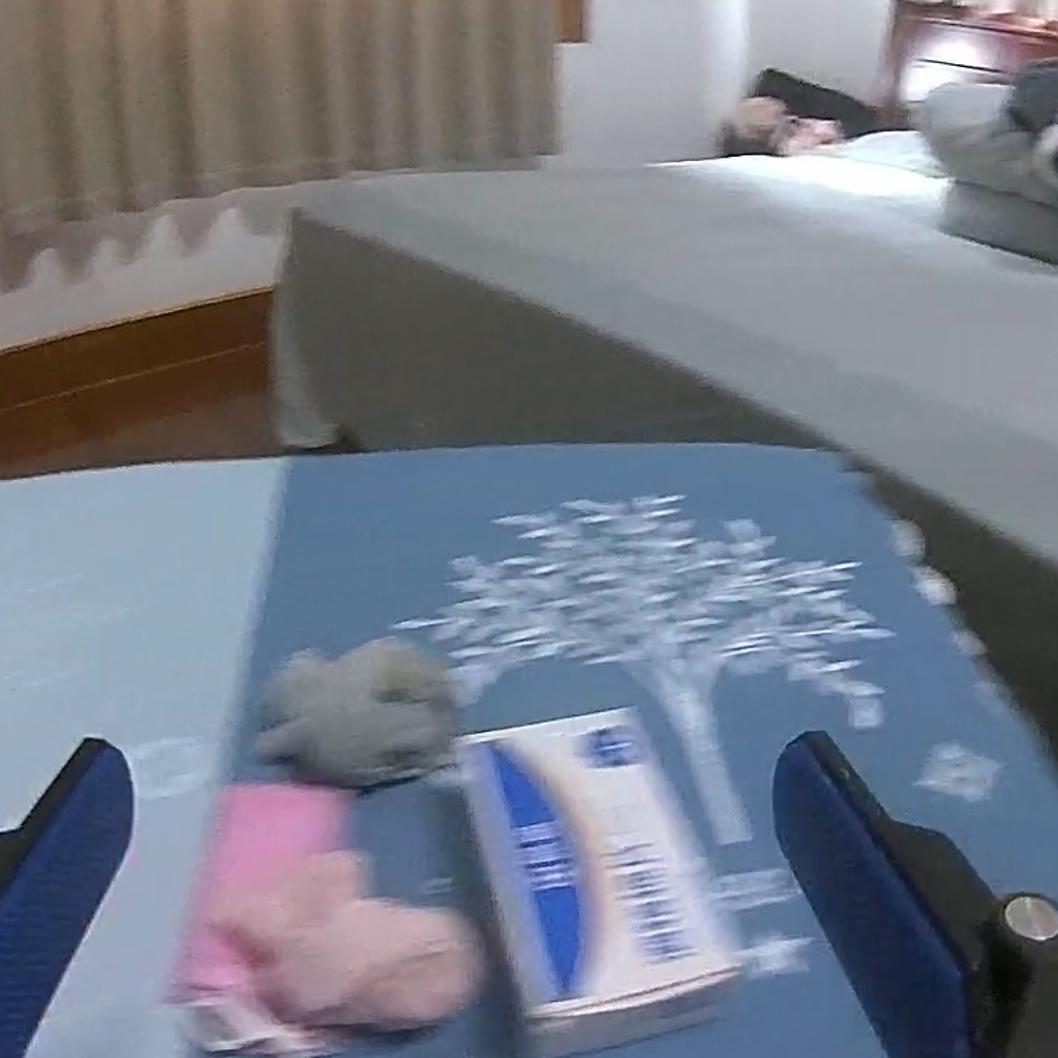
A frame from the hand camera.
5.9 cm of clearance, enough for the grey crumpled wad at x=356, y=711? Yes.
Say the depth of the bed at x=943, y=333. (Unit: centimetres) About 82.7 cm.
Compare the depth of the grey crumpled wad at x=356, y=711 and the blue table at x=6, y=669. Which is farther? The blue table.
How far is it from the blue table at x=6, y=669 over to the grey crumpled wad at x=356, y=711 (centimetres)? About 17.7 cm.
